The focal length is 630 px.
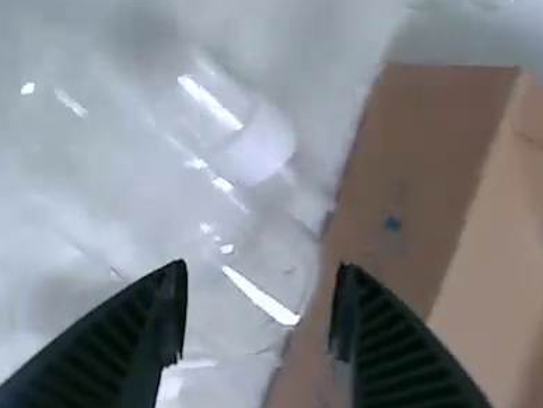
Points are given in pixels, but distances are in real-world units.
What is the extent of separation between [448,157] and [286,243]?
0.058 metres

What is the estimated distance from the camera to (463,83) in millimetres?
188

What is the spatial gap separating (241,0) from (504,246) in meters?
0.136

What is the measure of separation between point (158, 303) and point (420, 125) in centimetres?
11.1

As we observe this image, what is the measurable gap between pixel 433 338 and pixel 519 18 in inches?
6.75

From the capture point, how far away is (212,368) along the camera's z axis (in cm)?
20.2

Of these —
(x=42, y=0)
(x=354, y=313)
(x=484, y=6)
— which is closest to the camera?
(x=354, y=313)

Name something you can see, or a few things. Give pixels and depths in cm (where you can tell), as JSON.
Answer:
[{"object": "clear bottle", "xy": [244, 185]}, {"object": "cardboard box", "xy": [433, 234], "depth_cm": 18.1}]

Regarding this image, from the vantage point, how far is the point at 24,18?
16.4cm

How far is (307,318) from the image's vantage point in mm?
213

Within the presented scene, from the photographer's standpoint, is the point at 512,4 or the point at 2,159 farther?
the point at 512,4

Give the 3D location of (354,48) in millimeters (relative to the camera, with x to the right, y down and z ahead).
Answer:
(27, -51, 210)

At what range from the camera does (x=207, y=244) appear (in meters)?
0.196

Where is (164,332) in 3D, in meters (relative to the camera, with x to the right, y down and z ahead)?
(-0.020, 0.025, 0.119)

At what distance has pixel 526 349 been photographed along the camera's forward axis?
0.850 feet

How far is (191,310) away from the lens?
0.646 feet

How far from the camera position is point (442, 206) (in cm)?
18.1

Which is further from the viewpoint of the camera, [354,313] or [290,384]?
[290,384]
